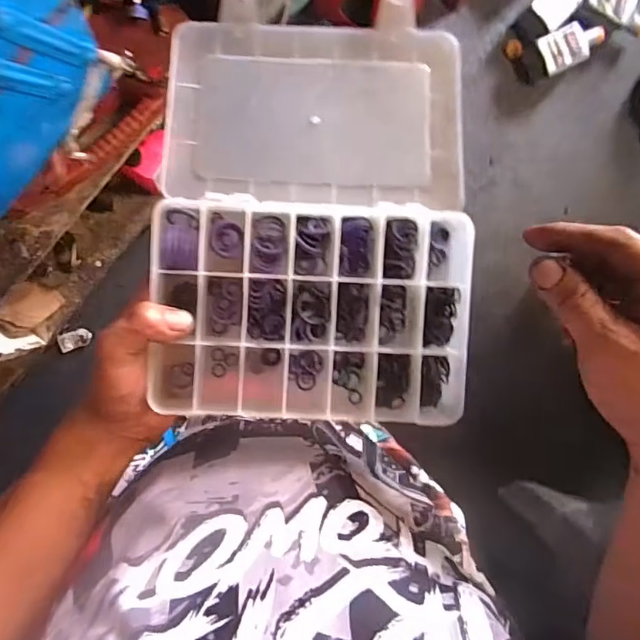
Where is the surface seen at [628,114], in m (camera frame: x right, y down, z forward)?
(0.837, -0.572, 1.429)

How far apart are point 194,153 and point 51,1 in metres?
0.119

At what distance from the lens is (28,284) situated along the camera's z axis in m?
1.126

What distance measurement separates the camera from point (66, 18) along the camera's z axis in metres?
0.240

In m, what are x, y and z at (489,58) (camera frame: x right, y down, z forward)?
(0.451, -0.717, 1.381)

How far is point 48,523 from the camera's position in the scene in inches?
12.20

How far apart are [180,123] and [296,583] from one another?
0.283 metres

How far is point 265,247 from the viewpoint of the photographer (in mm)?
333

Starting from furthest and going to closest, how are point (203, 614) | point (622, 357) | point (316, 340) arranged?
point (316, 340) > point (622, 357) > point (203, 614)

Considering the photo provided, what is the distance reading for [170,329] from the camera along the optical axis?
29.0 cm

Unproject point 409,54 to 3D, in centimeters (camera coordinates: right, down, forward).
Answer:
(6.1, -18.9, 35.4)

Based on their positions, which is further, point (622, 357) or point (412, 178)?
point (412, 178)

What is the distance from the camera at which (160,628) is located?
0.213 m

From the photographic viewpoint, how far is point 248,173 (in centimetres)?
33.2

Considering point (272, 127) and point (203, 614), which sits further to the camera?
point (272, 127)

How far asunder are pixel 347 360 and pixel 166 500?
144 mm

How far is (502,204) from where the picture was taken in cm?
144.4

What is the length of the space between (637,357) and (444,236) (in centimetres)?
13.4

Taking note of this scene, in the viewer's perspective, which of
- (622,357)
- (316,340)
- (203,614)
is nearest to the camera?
(203,614)

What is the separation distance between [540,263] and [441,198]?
8.2 centimetres

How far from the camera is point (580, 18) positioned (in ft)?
4.411

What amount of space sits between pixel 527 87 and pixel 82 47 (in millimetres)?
1392
